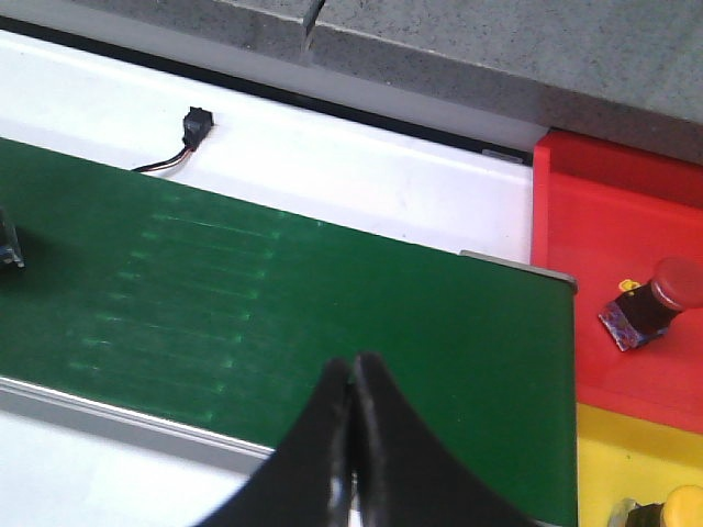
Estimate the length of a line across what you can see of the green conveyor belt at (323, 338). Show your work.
True size ≈ 32.1 cm
Edge pixels: (25, 259), (574, 406)
Apparent size = √((574 - 25)² + (406 - 259)²) = 568 px
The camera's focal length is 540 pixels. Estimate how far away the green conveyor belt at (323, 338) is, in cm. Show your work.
Depth = focal length × true size / apparent size = 540 × 32.1 / 568 = 30.5 cm
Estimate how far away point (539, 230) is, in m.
0.42
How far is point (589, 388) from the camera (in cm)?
35.3
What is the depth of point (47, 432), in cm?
32.6
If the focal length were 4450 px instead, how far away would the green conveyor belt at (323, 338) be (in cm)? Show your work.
Depth = focal length × true size / apparent size = 4450 × 32.1 / 568 = 251.5 cm
